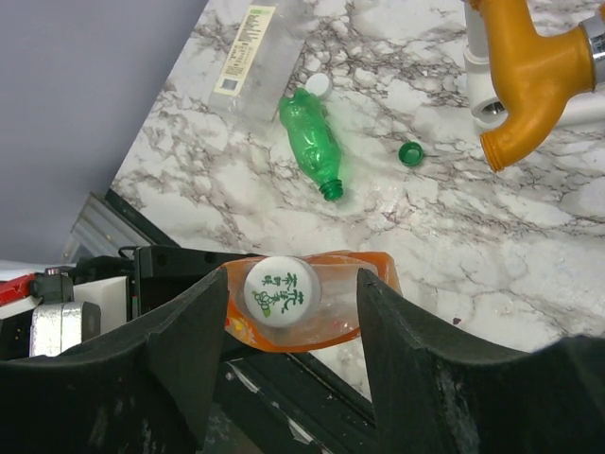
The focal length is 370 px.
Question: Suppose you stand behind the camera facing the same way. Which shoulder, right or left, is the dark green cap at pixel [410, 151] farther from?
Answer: left

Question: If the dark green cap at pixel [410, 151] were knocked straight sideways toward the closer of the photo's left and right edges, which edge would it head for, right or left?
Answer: right

